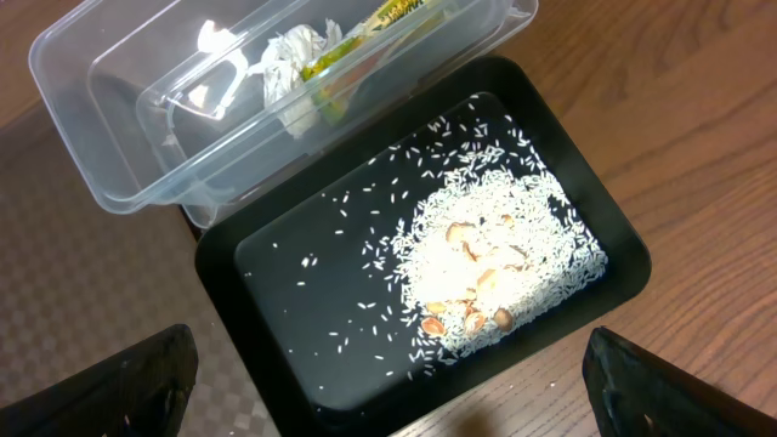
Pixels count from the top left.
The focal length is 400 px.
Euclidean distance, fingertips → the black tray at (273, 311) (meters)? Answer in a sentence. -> The distance from the fingertips to the black tray at (273, 311) is 0.240m.
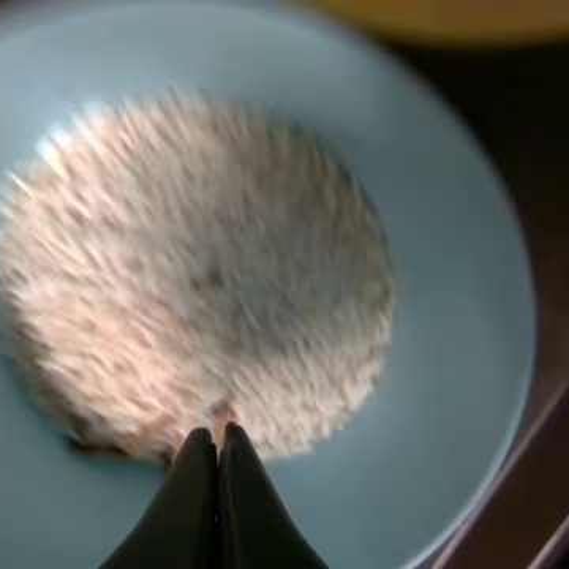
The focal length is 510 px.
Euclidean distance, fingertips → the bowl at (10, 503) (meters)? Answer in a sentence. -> The distance from the fingertips to the bowl at (10, 503) is 0.060m.
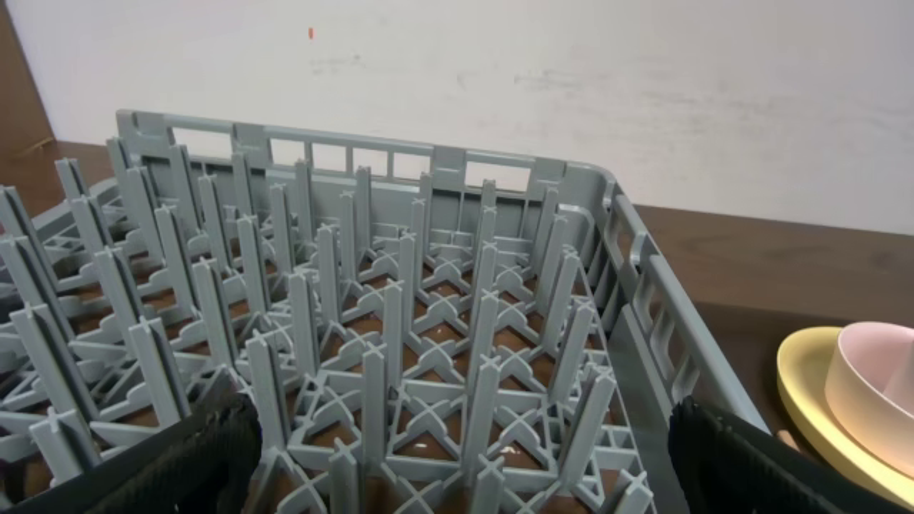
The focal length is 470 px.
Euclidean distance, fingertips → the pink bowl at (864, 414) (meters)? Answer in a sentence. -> The distance from the fingertips to the pink bowl at (864, 414) is 0.336m.
